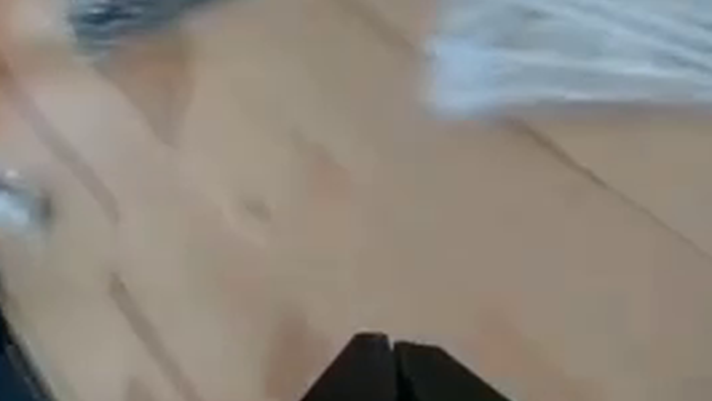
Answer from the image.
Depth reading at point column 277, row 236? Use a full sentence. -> Measured from the camera, point column 277, row 236 is 26.7 cm away.
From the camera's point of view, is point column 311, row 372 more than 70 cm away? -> no
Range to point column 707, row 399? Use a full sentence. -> From where the picture was taken, point column 707, row 399 is about 17.0 cm away.
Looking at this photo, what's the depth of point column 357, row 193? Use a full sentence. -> The depth of point column 357, row 193 is 23.6 cm.
